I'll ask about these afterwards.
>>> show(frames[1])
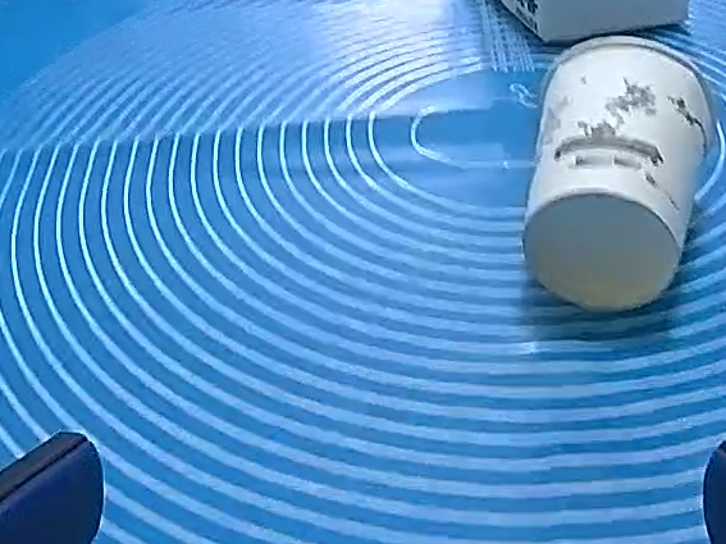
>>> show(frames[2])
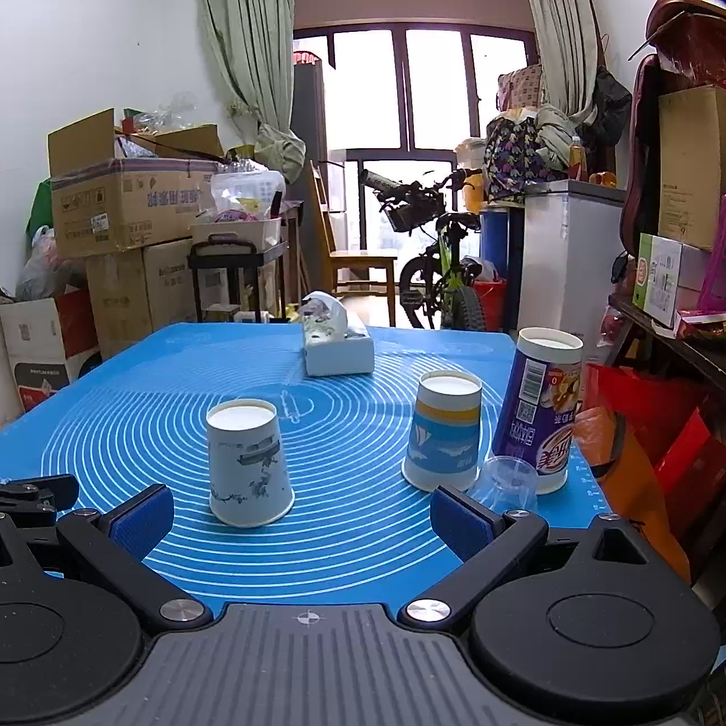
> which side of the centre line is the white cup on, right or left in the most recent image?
left
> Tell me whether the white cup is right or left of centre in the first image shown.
right
